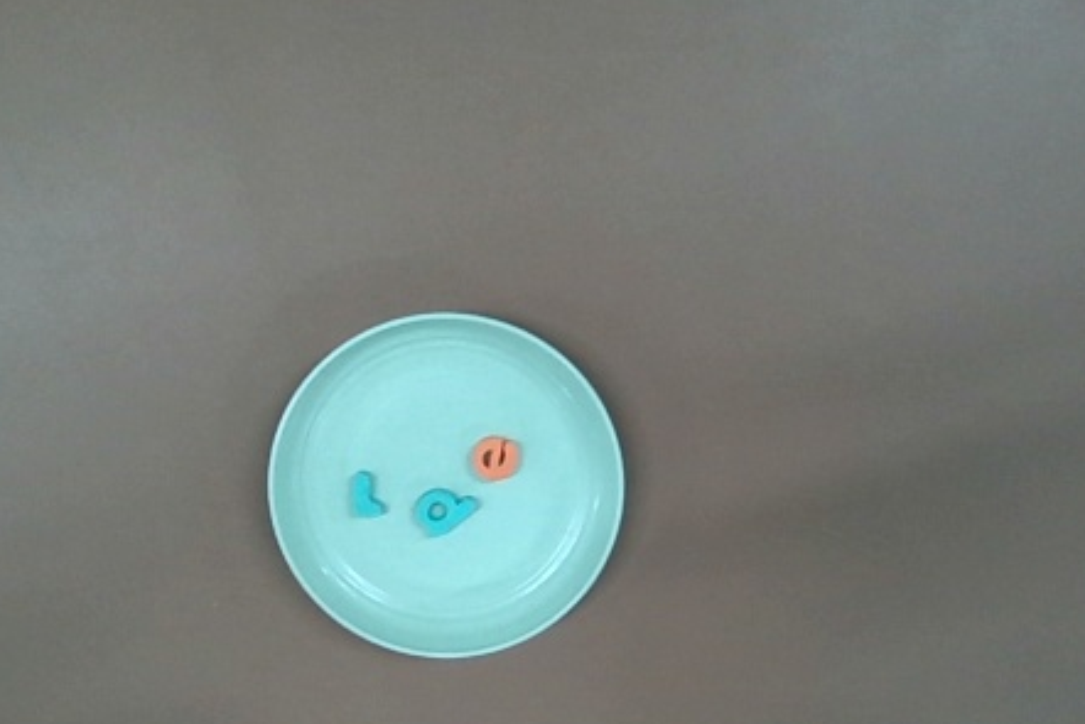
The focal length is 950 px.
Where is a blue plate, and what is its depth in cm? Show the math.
Pixel: (443, 553)
Edges: (268, 485), (622, 485)
Size in pixels = 622 - 268 = 354 px
Real size ≈ 19.8 cm
Distance from the camera = focal length * real size / size in pixels = 950 * 19.8 / 354 = 53.1 cm
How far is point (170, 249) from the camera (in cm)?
52.2
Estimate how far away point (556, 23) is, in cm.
50.0
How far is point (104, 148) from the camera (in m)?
0.51
